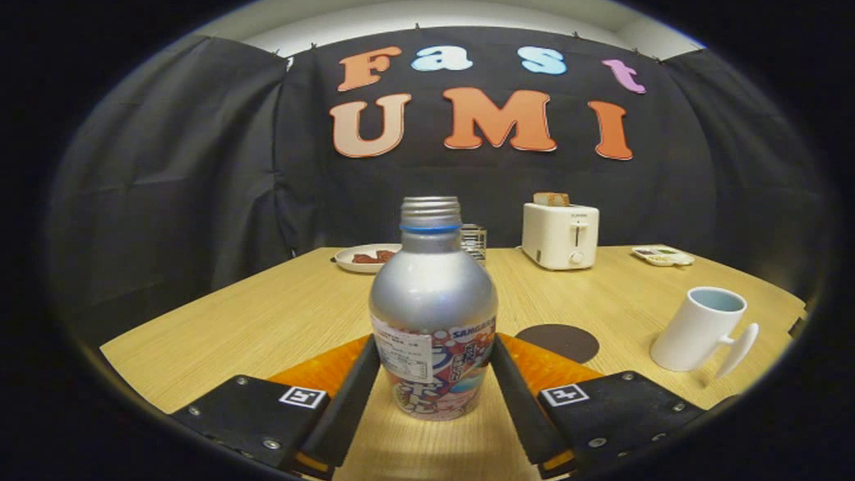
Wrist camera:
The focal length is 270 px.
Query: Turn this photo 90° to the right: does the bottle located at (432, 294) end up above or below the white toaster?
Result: above
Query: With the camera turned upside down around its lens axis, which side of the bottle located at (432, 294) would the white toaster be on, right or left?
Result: left
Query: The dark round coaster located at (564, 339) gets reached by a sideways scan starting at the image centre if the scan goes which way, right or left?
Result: right
